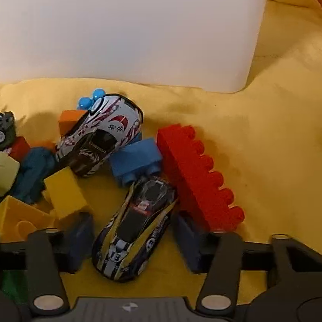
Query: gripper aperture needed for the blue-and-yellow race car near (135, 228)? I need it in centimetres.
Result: Approx. 2.7 centimetres
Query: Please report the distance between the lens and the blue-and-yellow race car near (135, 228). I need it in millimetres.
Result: Approx. 144 millimetres
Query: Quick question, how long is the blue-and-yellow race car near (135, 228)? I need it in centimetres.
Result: Approx. 6.2 centimetres
